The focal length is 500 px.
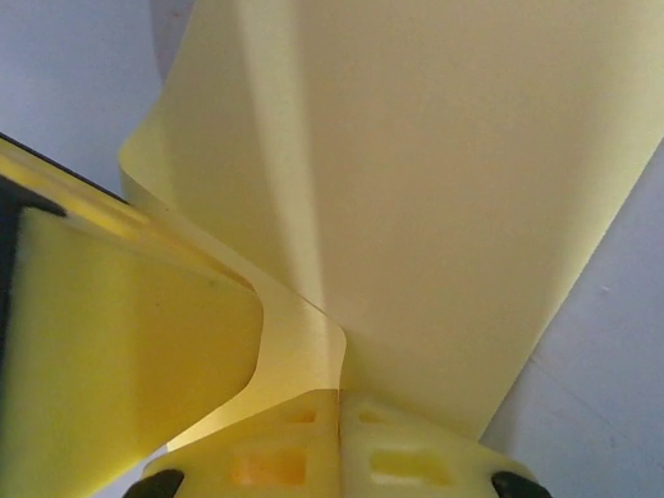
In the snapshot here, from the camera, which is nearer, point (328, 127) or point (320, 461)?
point (320, 461)

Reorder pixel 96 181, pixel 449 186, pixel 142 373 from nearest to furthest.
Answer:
pixel 142 373, pixel 449 186, pixel 96 181

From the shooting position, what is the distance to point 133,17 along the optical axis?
125 mm

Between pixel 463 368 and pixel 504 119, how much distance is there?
0.137 ft

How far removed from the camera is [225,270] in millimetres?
101

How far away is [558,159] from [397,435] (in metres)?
0.048

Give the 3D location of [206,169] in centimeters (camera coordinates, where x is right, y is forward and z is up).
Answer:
(-2.8, 11.4, 1.8)

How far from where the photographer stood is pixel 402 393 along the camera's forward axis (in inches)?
3.60

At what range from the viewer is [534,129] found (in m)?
0.078

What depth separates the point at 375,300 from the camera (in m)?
0.093

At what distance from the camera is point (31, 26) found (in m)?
0.148

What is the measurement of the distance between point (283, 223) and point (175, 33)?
0.180 ft

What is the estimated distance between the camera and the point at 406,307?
3.55 inches

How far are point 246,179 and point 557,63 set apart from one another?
0.208 ft

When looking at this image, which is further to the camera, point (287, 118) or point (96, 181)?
point (96, 181)

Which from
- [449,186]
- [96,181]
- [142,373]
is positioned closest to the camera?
[142,373]

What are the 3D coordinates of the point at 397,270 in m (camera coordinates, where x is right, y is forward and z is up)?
(0.012, 0.091, -0.004)

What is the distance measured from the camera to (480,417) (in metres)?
0.084

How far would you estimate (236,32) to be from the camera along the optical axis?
4.25 inches

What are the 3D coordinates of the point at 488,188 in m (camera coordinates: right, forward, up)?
(0.026, 0.082, 0.010)

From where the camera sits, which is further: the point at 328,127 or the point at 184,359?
the point at 328,127

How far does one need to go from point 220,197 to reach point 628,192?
7.9 cm
